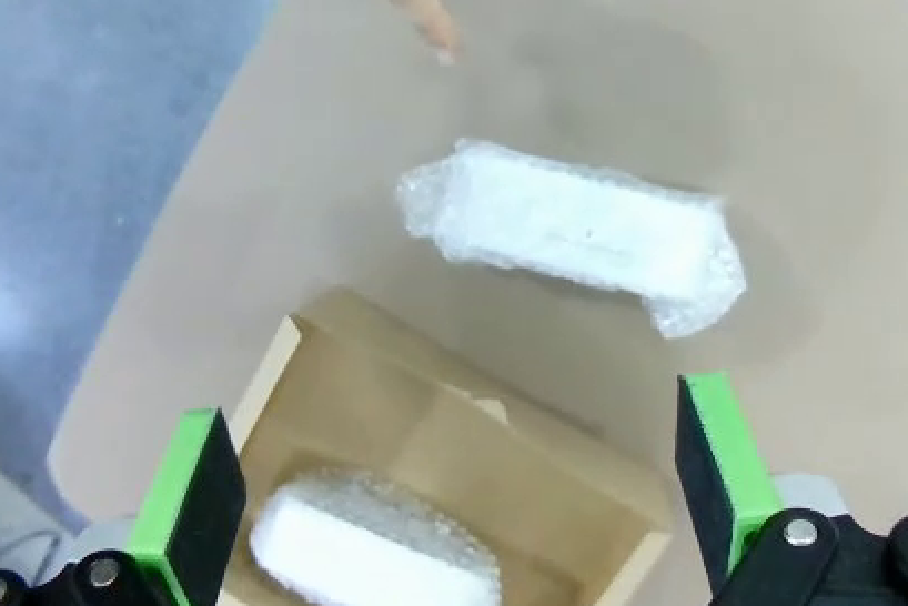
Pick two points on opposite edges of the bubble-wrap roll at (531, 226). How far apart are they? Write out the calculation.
Physical size ≈ 18.4 cm
Edges: (395, 193), (744, 280)
Size in the image = √((744 − 395)² + (280 − 193)²) = 360 px
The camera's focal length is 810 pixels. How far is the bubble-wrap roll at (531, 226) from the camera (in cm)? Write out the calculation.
Depth = focal length × physical size / size in the image = 810 × 18.4 / 360 = 41.4 cm
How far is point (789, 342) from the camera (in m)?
0.468
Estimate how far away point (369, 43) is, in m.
0.501
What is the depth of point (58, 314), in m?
1.571
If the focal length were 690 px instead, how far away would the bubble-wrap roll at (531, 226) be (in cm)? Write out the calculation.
Depth = focal length × physical size / size in the image = 690 × 18.4 / 360 = 35.3 cm
